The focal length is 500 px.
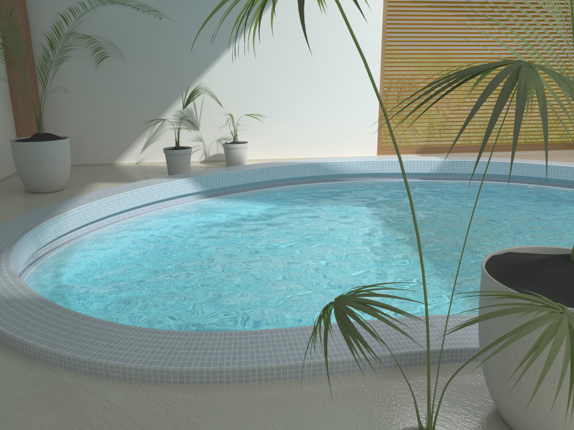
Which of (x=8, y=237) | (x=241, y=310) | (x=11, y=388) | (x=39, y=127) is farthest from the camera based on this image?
(x=39, y=127)

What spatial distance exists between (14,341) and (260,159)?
6056 millimetres

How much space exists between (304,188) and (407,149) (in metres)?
2.46

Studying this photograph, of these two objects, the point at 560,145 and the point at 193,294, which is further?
the point at 560,145

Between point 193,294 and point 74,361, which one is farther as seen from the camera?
point 193,294

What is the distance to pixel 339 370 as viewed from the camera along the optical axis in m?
2.36

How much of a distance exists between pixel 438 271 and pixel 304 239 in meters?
1.42

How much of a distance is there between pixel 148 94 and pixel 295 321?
5618 mm

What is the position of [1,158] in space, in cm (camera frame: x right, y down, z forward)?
(-397, -78, 692)

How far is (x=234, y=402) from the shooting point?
2165 millimetres

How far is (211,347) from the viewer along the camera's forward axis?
246 cm

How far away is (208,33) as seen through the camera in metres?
7.72

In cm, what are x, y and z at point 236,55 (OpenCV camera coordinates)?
(-80, -253, 786)

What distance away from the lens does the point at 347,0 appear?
7.87 meters

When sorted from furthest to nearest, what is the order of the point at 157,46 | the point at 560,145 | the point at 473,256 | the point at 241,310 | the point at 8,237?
the point at 560,145 → the point at 157,46 → the point at 473,256 → the point at 8,237 → the point at 241,310

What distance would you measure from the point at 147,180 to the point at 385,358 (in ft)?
15.7

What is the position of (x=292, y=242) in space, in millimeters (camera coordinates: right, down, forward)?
(60, 276, 5047)

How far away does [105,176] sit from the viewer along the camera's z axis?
23.3 feet

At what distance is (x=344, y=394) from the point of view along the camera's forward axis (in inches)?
87.3

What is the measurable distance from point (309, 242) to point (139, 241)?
1.73m

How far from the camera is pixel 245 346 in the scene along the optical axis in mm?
2464

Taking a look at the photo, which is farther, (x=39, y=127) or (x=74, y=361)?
(x=39, y=127)

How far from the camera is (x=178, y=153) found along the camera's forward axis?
7058 millimetres
